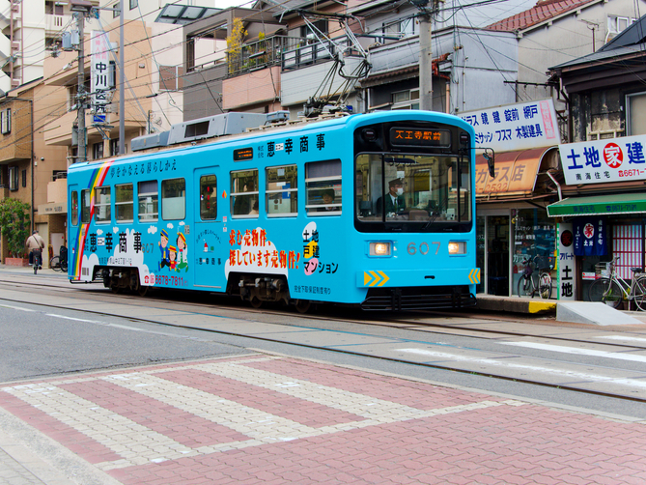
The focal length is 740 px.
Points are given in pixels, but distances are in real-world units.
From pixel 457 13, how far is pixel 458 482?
20.9 meters

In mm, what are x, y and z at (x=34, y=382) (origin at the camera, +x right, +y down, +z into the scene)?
(-2928, 1415, 7484)

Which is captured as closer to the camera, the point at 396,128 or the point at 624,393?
the point at 624,393

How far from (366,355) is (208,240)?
7162mm

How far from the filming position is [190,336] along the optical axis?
34.6 ft

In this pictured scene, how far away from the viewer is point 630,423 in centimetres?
569

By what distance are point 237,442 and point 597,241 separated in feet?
44.1

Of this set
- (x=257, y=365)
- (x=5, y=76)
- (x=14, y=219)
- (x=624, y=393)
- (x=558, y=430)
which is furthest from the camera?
(x=5, y=76)

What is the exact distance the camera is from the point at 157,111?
1472 inches

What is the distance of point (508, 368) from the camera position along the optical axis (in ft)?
26.5

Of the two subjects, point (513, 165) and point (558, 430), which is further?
point (513, 165)

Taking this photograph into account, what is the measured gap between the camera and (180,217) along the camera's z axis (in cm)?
1620

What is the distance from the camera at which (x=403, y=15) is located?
25341mm

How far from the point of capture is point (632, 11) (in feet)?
72.8

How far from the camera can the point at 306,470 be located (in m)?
4.67

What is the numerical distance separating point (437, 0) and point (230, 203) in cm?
753

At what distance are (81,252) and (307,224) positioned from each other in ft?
31.5

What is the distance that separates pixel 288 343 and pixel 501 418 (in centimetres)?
451

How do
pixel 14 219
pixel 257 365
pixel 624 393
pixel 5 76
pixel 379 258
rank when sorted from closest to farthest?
pixel 624 393 → pixel 257 365 → pixel 379 258 → pixel 14 219 → pixel 5 76

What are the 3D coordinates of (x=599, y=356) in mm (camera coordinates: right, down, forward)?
(3343, 1373, 9036)

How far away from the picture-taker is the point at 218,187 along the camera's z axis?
15048 mm

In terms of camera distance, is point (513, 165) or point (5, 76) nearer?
point (513, 165)

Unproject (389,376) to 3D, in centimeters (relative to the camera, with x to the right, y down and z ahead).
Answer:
(67, 135, 753)
